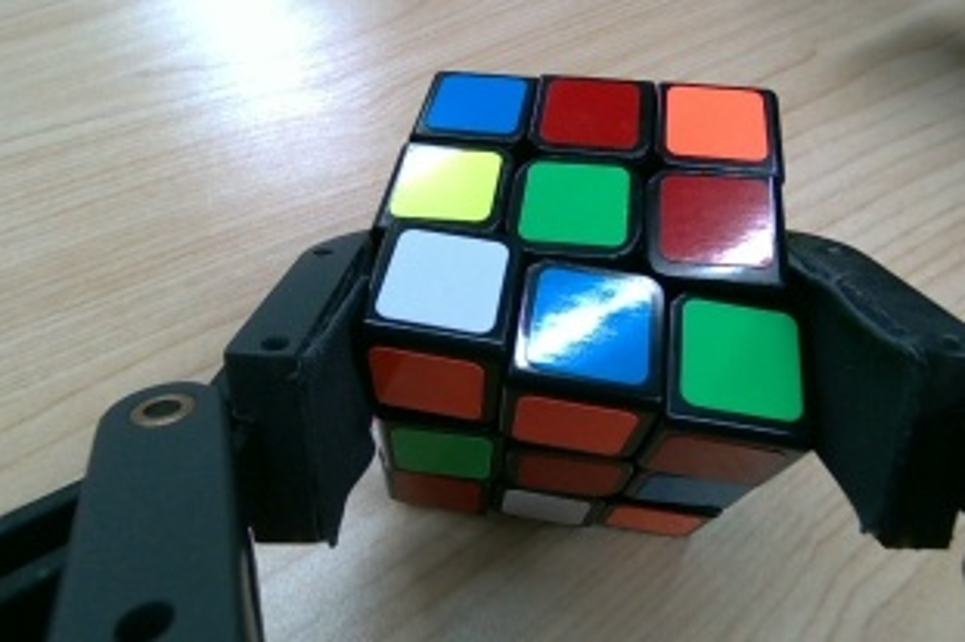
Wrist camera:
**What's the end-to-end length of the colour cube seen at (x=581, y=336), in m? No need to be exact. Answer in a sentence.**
At its longest, the colour cube seen at (x=581, y=336) measures roughly 0.08 m.

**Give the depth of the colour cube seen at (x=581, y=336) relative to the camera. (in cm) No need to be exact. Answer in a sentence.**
The z-distance from the camera to the colour cube seen at (x=581, y=336) is 8 cm.

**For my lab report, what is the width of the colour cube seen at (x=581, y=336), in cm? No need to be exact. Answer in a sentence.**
The real-world width of the colour cube seen at (x=581, y=336) is close to 5 cm.

